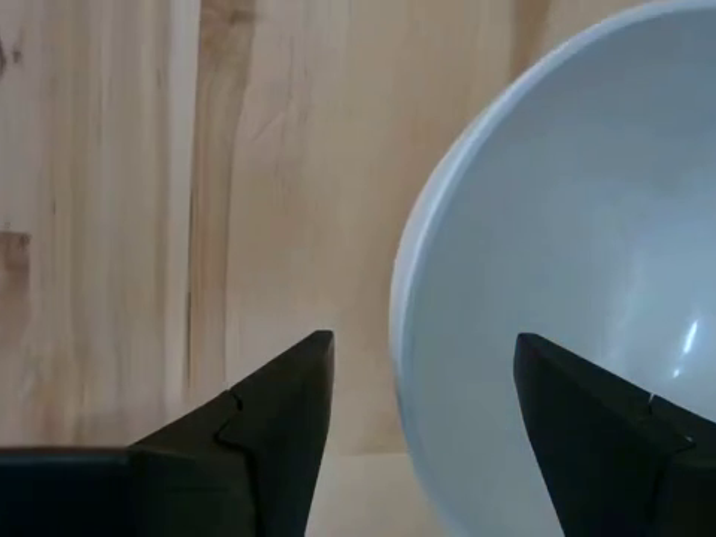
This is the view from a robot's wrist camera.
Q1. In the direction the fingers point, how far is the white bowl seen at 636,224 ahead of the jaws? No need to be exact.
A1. 3 inches forward.

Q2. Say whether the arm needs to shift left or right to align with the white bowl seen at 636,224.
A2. Looks like right.

